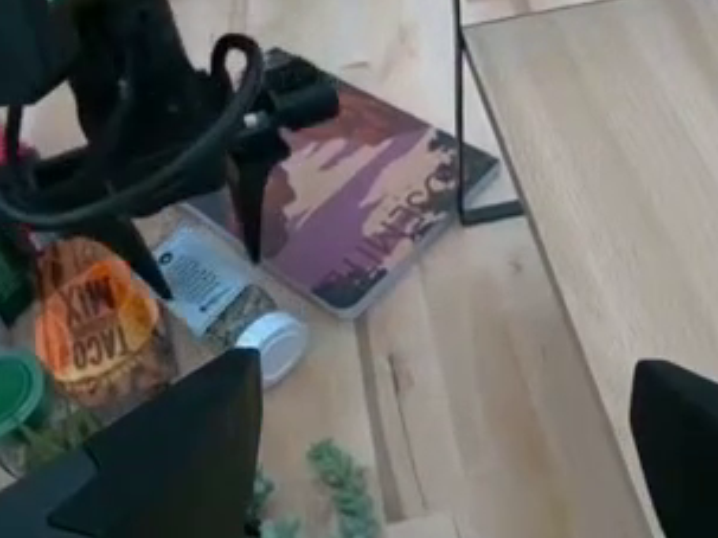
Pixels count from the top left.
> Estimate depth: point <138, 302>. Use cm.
46.6
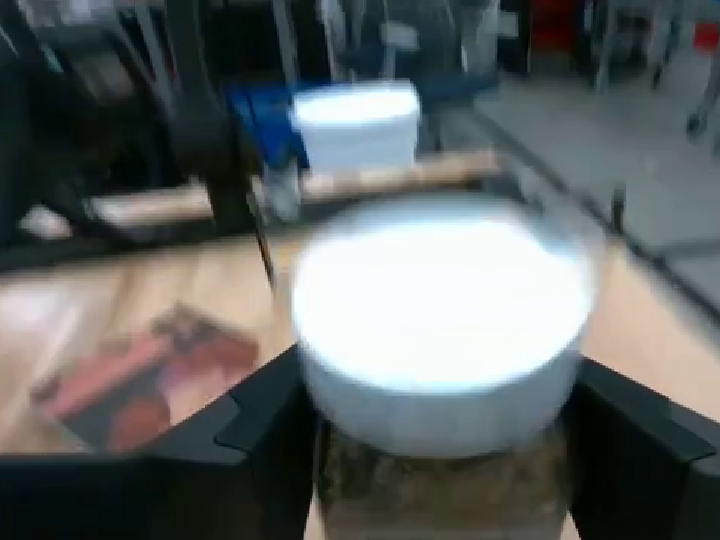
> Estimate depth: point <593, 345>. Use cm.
40.6
